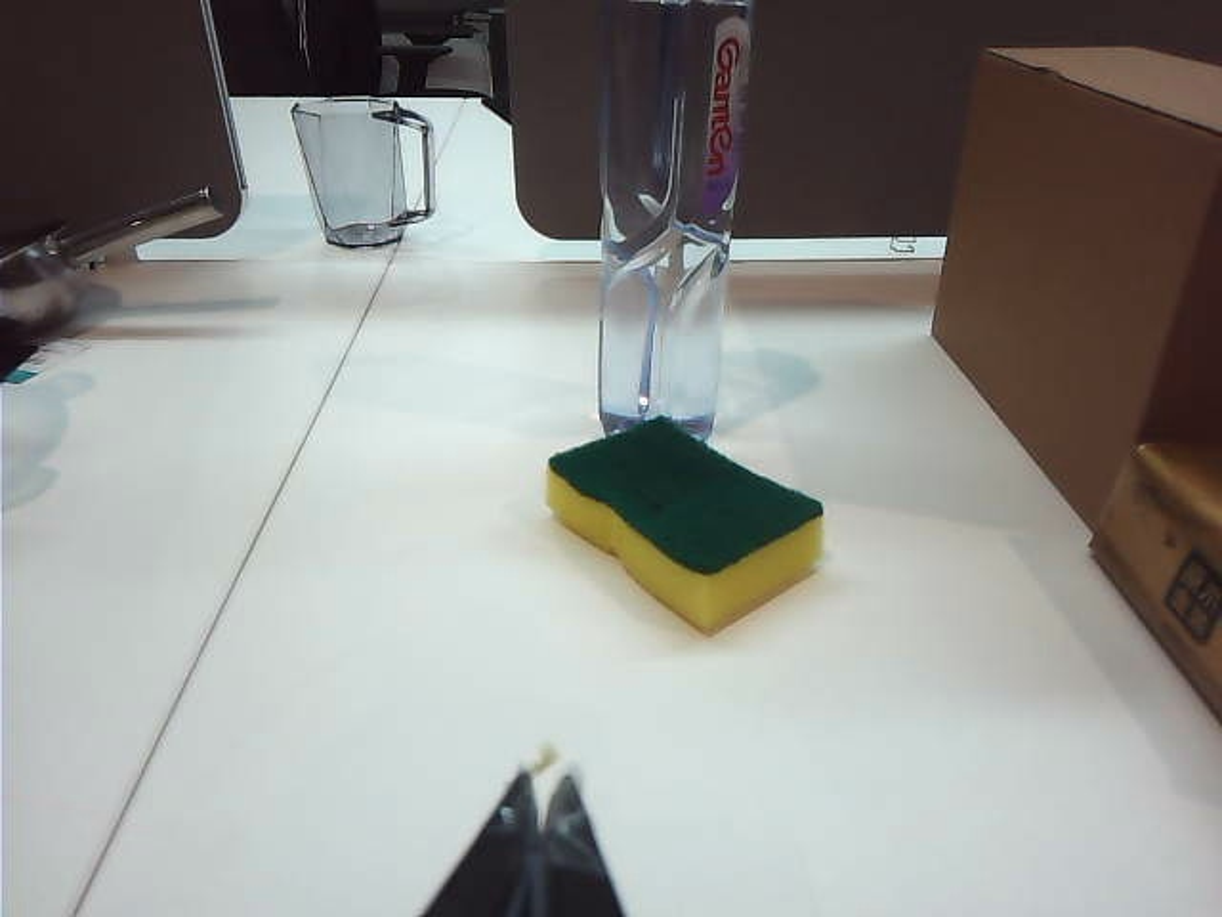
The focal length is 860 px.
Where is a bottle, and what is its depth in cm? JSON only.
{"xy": [665, 213], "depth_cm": 38.4}
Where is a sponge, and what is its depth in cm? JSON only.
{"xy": [688, 518], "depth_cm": 34.6}
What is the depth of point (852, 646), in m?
0.327
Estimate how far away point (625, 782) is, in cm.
27.4
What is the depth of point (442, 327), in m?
0.578
